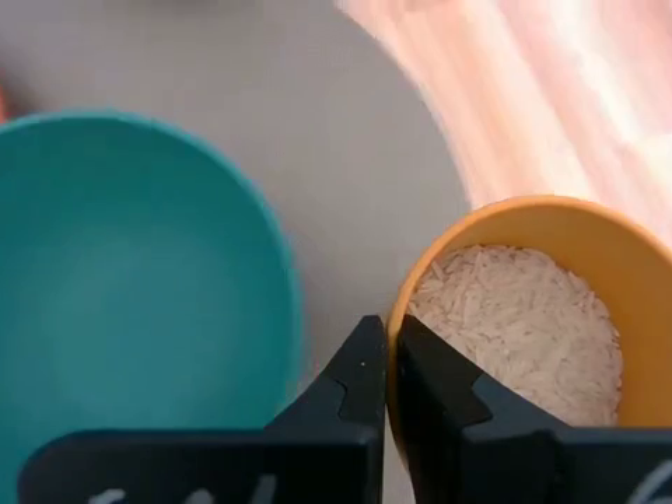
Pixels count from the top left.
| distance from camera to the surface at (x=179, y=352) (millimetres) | 194 |
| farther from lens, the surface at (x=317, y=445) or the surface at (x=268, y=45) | surface at (x=268, y=45) |
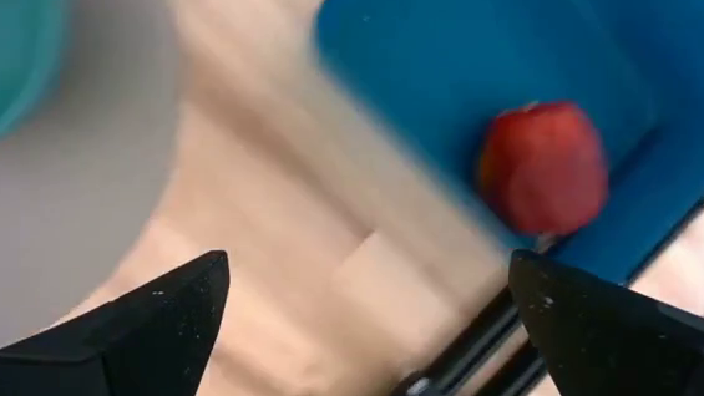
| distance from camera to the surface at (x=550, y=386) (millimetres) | 333 |
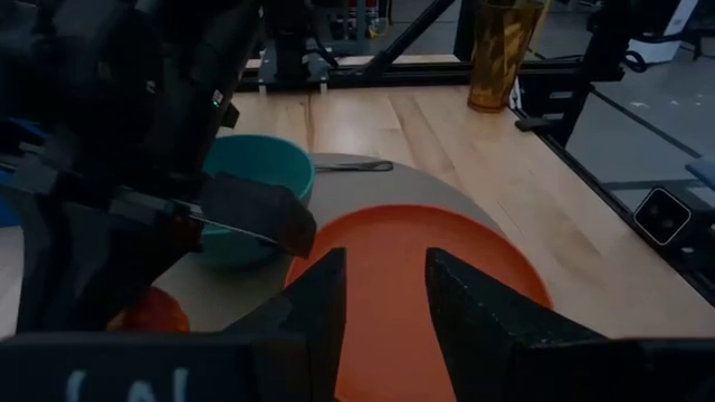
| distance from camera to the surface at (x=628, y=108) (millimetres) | 2591 |
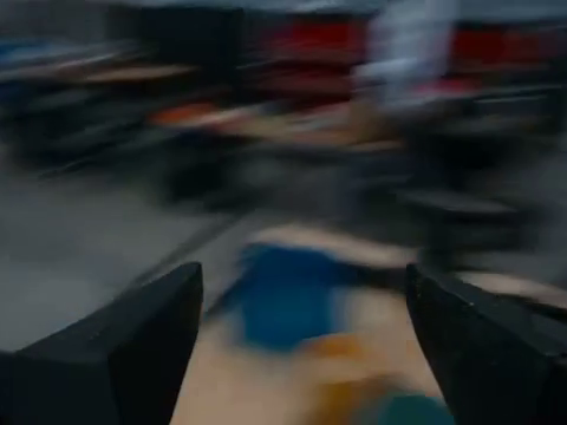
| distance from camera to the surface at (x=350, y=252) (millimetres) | 796 |
